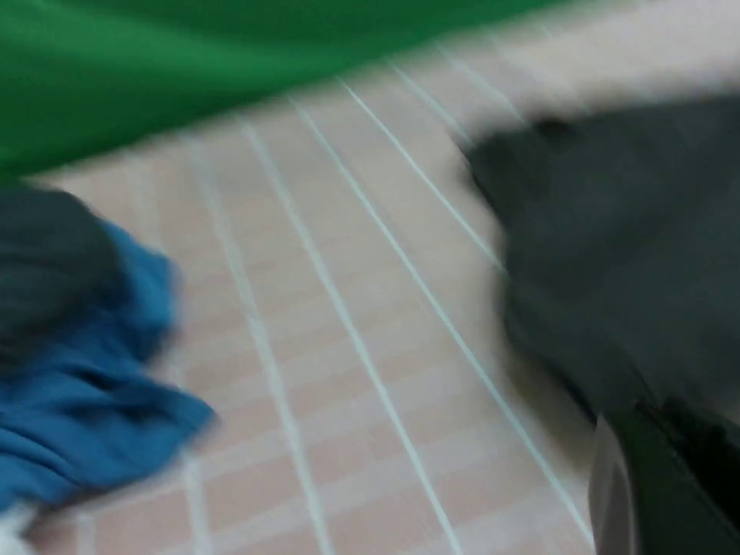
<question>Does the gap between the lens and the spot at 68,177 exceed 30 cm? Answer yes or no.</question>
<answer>Yes.</answer>
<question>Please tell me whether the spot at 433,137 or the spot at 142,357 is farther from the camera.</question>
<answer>The spot at 433,137.</answer>
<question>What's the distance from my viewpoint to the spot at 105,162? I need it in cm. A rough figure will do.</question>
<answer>61 cm.</answer>
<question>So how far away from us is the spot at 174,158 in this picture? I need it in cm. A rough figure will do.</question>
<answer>59 cm.</answer>
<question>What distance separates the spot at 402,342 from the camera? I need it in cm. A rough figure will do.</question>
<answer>37 cm.</answer>
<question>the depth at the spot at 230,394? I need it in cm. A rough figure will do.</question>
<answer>36 cm.</answer>
